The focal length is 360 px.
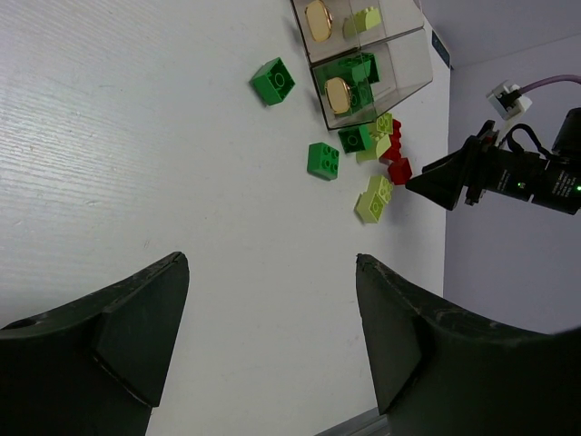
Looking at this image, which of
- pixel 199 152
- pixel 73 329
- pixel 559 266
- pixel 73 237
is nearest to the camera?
pixel 73 329

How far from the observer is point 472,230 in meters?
0.76

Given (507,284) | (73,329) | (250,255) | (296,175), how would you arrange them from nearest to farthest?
(73,329) → (250,255) → (296,175) → (507,284)

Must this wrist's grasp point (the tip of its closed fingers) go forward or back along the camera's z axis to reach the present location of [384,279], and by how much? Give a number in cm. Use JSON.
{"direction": "back", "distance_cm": 3.9}

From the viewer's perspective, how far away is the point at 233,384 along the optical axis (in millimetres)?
331

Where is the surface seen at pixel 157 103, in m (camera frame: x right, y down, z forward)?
(-0.099, -0.093, 0.279)

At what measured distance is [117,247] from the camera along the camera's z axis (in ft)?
0.84

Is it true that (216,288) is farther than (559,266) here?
No

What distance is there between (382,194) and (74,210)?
38.9 centimetres

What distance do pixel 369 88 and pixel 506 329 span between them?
1.174 feet

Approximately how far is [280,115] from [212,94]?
89 millimetres

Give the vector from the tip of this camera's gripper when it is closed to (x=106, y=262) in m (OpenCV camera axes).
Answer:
(-0.120, 0.012, 0.101)

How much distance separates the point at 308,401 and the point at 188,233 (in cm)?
25.1

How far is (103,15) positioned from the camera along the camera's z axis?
0.25 meters

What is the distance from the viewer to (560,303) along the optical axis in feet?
2.12

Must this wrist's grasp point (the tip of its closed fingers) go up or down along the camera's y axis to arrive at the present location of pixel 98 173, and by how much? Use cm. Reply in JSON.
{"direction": "up", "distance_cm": 5.0}

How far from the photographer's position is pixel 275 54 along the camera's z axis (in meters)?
0.38

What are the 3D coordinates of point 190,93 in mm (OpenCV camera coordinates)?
(-79, -109, 301)

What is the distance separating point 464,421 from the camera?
6.5cm

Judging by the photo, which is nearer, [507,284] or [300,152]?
[300,152]

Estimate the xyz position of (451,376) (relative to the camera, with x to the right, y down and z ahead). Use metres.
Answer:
(0.030, 0.028, 0.063)

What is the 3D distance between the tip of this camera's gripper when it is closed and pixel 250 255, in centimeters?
20.1

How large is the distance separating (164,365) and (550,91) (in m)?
0.88

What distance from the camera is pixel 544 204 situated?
0.44 m

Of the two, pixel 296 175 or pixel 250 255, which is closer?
pixel 250 255

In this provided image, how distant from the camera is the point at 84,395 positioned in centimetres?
7.4

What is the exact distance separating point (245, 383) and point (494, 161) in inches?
15.47
